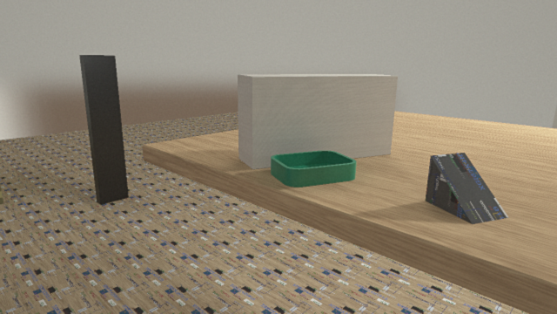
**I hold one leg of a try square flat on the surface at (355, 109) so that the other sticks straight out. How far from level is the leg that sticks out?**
0 deg

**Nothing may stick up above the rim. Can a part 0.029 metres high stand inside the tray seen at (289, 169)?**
No

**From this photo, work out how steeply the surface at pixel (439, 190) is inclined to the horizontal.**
90 deg

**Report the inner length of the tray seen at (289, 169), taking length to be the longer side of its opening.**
0.091 metres

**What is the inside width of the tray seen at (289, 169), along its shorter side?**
0.068 metres

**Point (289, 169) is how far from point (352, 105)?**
0.175 metres

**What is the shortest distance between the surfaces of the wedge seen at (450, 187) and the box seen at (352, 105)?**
0.179 metres

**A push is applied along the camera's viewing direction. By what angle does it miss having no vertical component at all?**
15 deg

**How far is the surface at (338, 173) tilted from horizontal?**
90 deg

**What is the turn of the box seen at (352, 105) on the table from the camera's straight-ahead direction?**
66 deg

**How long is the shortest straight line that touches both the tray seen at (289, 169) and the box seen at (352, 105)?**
0.014 metres

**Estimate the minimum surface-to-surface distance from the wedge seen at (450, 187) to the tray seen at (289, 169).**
0.095 metres

